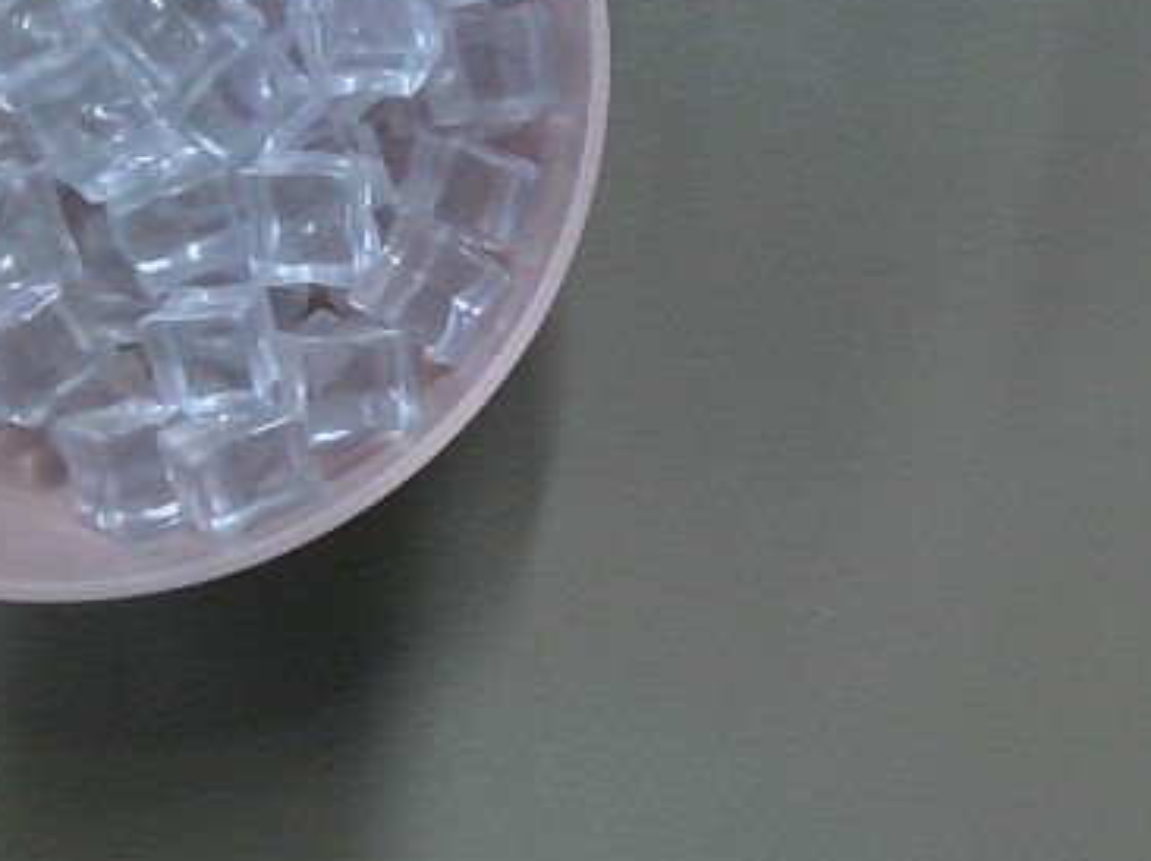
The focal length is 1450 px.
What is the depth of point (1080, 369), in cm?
38.6
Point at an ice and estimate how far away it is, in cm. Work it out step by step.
Location: (237, 463)
Edges: (173, 488), (307, 444)
Size in pixels = sqrt((307 - 173)^2 + (488 - 444)^2) = 141 px
True size: about 2.7 cm
Depth = focal length * true size / size in pixels = 1450 * 2.7 / 141 = 27.8 cm
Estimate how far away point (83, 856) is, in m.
0.36
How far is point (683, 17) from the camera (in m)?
0.37
